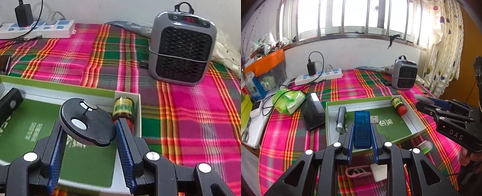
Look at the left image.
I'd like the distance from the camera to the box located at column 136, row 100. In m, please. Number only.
0.261
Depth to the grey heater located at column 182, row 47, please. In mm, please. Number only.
276
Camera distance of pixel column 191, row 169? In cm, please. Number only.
8.0
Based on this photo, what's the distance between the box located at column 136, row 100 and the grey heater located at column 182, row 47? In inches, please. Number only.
4.7
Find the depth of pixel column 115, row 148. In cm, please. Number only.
23.0
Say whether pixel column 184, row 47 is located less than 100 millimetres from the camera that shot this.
No.
